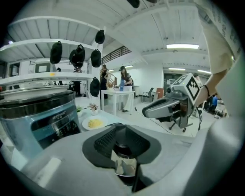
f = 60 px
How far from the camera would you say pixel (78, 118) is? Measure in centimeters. 34.5cm from the camera.
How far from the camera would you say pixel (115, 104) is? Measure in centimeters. 124.7cm from the camera.
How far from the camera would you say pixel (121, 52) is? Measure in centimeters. 367.9cm from the camera.
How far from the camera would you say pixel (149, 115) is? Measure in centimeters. 12.6cm from the camera.
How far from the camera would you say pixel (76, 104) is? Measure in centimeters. 71.6cm from the camera.
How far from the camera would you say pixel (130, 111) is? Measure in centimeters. 196.2cm from the camera.
